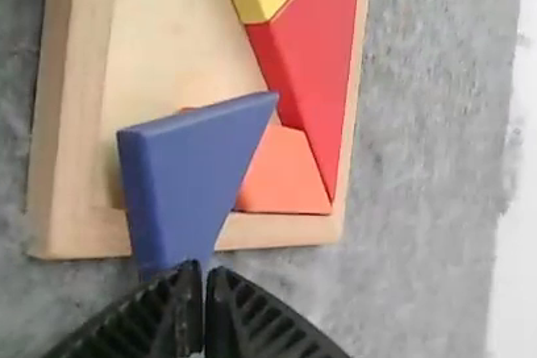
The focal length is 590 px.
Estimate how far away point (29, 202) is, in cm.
11.6
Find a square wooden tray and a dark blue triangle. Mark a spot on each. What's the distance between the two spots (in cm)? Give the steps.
Square wooden tray: at (63, 108), depth ≈ 11.2 cm
Dark blue triangle: at (190, 177), depth ≈ 13.2 cm
Gap across the image ≈ 2.5 cm
Depth gap = 13.2 - 11.2 = 2.0 cm
Straight-line distance = sqrt(gap across the image^2 + depth gap^2) = sqrt(2.5^2 + 2.0^2) = 3.2 cm
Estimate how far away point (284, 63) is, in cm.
16.8
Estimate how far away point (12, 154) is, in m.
0.114
